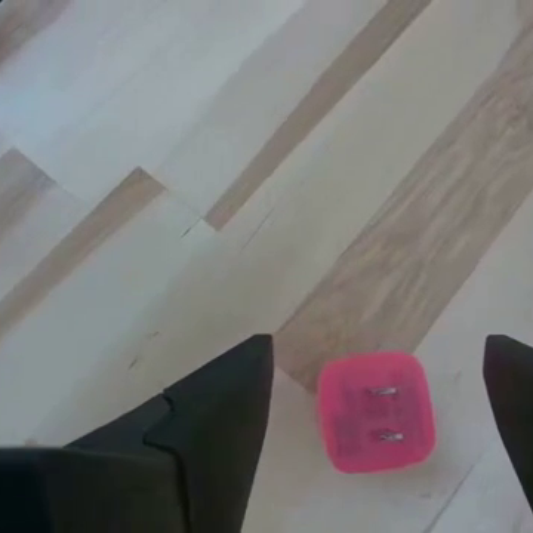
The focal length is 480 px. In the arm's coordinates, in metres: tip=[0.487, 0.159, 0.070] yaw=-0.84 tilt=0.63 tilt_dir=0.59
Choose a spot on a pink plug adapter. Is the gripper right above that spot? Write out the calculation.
Pink plug adapter: pixel (373, 412)
Where the gripper would land: (355, 363)
Gap right in the image ≈ 0.006 m
Gap up in the image ≈ -0.015 m
Image right, in the arm's axes = (cos(yaw), sin(yaw)) = (cos(-0.84), sin(-0.84)) = (0.667, -0.745)
Image up, in the arm's axes = (-sin(yaw), cos(yaw)) = (0.745, 0.667)
Move = gap right * image right + gap up * image up = 0.006 * (0.667, -0.745) + (-0.015) * (0.745, 0.667) = (-0.007, -0.014) m
New position = tip + move = (0.487, 0.159) + (-0.007, -0.014) = (0.480, 0.145) m
Distance to move = sqrt((-0.007)^2 + (-0.014)^2) = 0.016 m
Lined up (within 0.02 m)? 0.016 < 0.02, so yes
